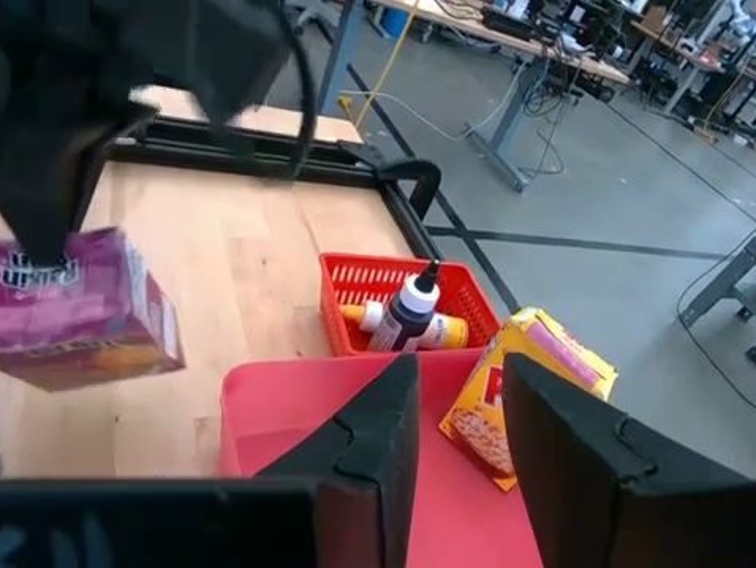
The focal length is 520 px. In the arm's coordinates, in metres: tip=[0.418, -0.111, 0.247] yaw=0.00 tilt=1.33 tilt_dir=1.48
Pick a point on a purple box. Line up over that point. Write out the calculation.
Purple box: pixel (67, 325)
Spot straight below the gripper: below the picture
Error right in the picture ≈ -0.126 m
Error up in the picture ≈ 0.087 m
Picture right, in the arm's axes = (cos(yaw), sin(yaw)) = (cos(0.00), sin(0.00)) = (1.000, 0.000)
Picture up, in the arm's axes = (-sin(yaw), cos(yaw)) = (0.000, 1.000)
Move = error right × picture right + error up × picture up = -0.126 × (1.000, 0.000) + 0.087 × (0.000, 1.000) = (-0.126, 0.087) m
New position = tip + move = (0.418, -0.111) + (-0.126, 0.087) = (0.292, -0.024) m
Length of the move = √((-0.126)² + 0.087²) = 0.153 m
Lined up before moving (within 0.02 m)? 0.153 ≥ 0.02, so no
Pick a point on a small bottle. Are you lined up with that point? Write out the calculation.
Small bottle: pixel (408, 315)
Spot straight below the gripper: below the picture
Error right in the picture ≈ 0.044 m
Error up in the picture ≈ 0.218 m
Picture right, in the arm's axes = (cos(yaw), sin(yaw)) = (cos(0.00), sin(0.00)) = (1.000, 0.000)
Picture up, in the arm's axes = (-sin(yaw), cos(yaw)) = (0.000, 1.000)
Move = error right × picture right + error up × picture up = 0.044 × (1.000, 0.000) + 0.218 × (0.000, 1.000) = (0.044, 0.218) m
New position = tip + move = (0.418, -0.111) + (0.044, 0.218) = (0.462, 0.107) m
Length of the move = √(0.044² + 0.218²) = 0.222 m
Lined up (within 0.02 m)? 0.222 ≥ 0.02, so no
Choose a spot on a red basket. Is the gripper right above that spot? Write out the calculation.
Red basket: pixel (362, 277)
Spot straight below the gripper: below the picture
Error right in the picture ≈ 0.013 m
Error up in the picture ≈ 0.297 m
Picture right, in the arm's axes = (cos(yaw), sin(yaw)) = (cos(0.00), sin(0.00)) = (1.000, 0.000)
Picture up, in the arm's axes = (-sin(yaw), cos(yaw)) = (0.000, 1.000)
Move = error right × picture right + error up × picture up = 0.013 × (1.000, 0.000) + 0.297 × (0.000, 1.000) = (0.013, 0.297) m
New position = tip + move = (0.418, -0.111) + (0.013, 0.297) = (0.431, 0.186) m
Length of the move = √(0.013² + 0.297²) = 0.297 m
Lined up (within 0.02 m)? 0.297 ≥ 0.02, so no
